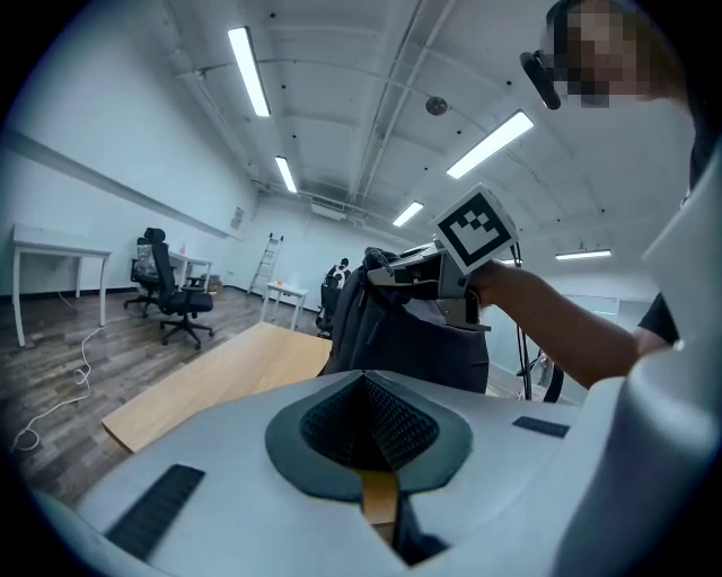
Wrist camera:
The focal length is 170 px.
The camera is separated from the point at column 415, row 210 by 3028 mm.
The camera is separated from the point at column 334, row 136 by 2410 mm.
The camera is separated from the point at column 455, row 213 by 141 mm.
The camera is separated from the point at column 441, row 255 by 179 mm.
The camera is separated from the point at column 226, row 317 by 2434 mm.
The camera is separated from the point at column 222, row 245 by 3595 mm.
